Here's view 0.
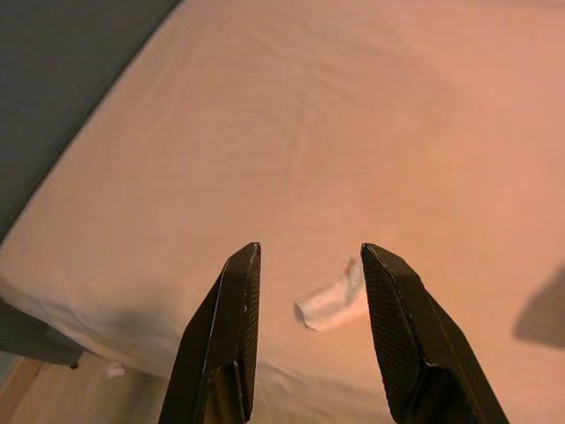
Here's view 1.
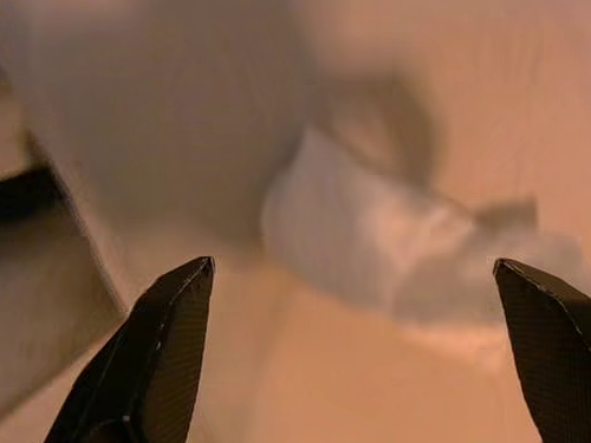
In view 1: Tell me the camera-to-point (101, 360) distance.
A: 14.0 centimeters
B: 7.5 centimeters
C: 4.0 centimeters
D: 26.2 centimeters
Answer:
B
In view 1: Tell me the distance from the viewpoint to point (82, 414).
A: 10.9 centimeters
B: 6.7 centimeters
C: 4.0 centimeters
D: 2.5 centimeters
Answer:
B
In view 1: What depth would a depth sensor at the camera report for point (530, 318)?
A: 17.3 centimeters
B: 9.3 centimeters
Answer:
B
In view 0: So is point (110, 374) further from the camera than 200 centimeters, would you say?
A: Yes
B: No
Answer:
B
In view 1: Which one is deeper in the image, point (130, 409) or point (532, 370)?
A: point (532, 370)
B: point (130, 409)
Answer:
A
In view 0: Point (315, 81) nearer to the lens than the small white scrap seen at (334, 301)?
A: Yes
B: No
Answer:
B
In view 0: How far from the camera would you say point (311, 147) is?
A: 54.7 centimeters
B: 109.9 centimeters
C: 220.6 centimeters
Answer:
A
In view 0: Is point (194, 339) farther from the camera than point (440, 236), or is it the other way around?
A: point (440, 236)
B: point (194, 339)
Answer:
A
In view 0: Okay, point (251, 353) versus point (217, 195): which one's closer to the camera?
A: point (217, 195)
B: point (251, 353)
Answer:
B
